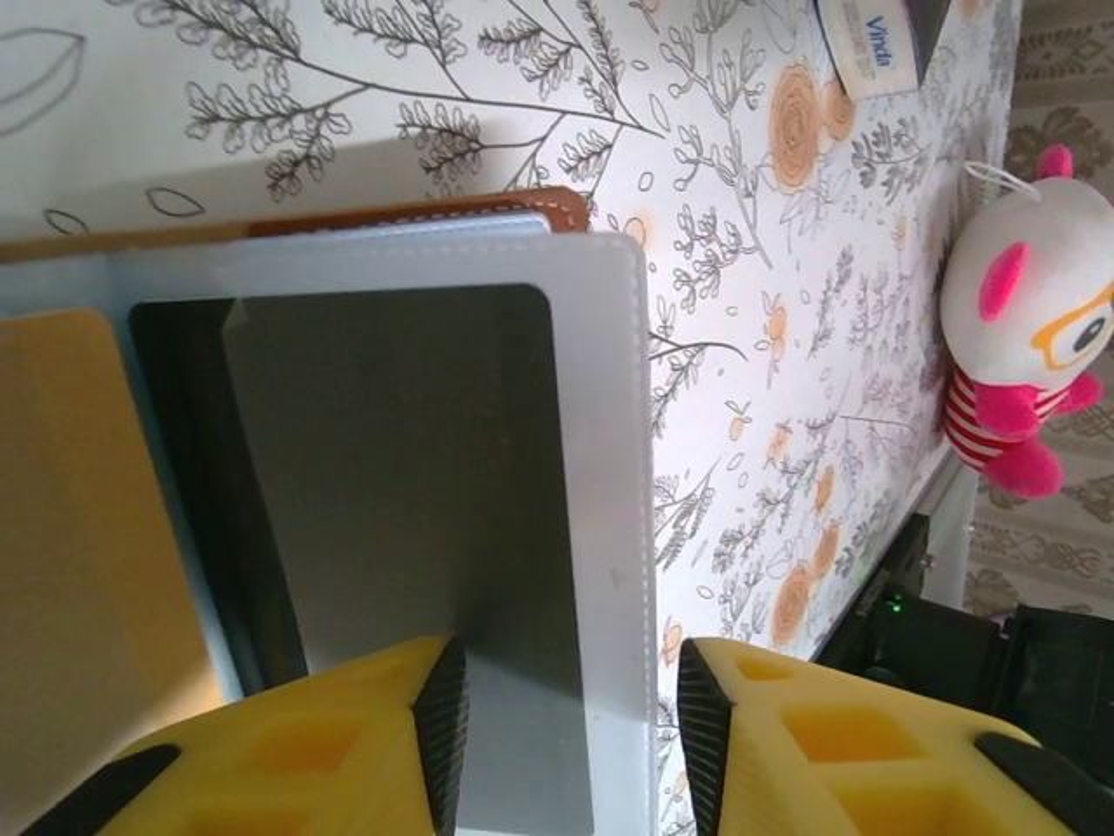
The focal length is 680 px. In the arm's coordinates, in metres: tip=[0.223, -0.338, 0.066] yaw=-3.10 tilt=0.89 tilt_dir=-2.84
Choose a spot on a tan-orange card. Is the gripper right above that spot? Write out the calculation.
Tan-orange card: at (70, 575)
Spot straight below the gripper: (575, 667)
Gap right in the image ≈ -0.047 m
Gap up in the image ≈ 0.021 m
Image right, in the arm's axes = (cos(yaw), sin(yaw)) = (cos(-3.10), sin(-3.10)) = (-0.999, -0.042)
Image up, in the arm's axes = (-sin(yaw), cos(yaw)) = (0.042, -0.999)
Move = gap right * image right + gap up * image up = -0.047 * (-0.999, -0.042) + 0.021 * (0.042, -0.999) = (0.048, -0.019) m
Target = tip + move = (0.223, -0.338) + (0.048, -0.019) = (0.271, -0.357) m
Distance to move = sqrt(0.048^2 + (-0.019)^2) = 0.052 m
Lined up (within 0.02 m)? 0.052 >= 0.02, so no
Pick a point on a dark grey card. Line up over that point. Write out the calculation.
Dark grey card: at (409, 505)
Spot straight below the gripper: (575, 667)
Gap right in the image ≈ -0.014 m
Gap up in the image ≈ 0.025 m
Image right, in the arm's axes = (cos(yaw), sin(yaw)) = (cos(-3.10), sin(-3.10)) = (-0.999, -0.042)
Image up, in the arm's axes = (-sin(yaw), cos(yaw)) = (0.042, -0.999)
Move = gap right * image right + gap up * image up = -0.014 * (-0.999, -0.042) + 0.025 * (0.042, -0.999) = (0.015, -0.024) m
Target = tip + move = (0.223, -0.338) + (0.015, -0.024) = (0.238, -0.362) m
Distance to move = sqrt(0.015^2 + (-0.024)^2) = 0.028 m
Lined up already (within 0.02 m)? 0.028 >= 0.02, so no
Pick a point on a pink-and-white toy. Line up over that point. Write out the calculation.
Pink-and-white toy: at (1027, 314)
Spot straight below the gripper: (575, 667)
Gap right in the image ≈ 0.357 m
Gap up in the image ≈ 0.019 m
Image right, in the arm's axes = (cos(yaw), sin(yaw)) = (cos(-3.10), sin(-3.10)) = (-0.999, -0.042)
Image up, in the arm's axes = (-sin(yaw), cos(yaw)) = (0.042, -0.999)
Move = gap right * image right + gap up * image up = 0.357 * (-0.999, -0.042) + 0.019 * (0.042, -0.999) = (-0.356, -0.034) m
Target = tip + move = (0.223, -0.338) + (-0.356, -0.034) = (-0.133, -0.372) m
Distance to move = sqrt((-0.356)^2 + (-0.034)^2) = 0.358 m
Lined up already (within 0.02 m)? 0.358 >= 0.02, so no
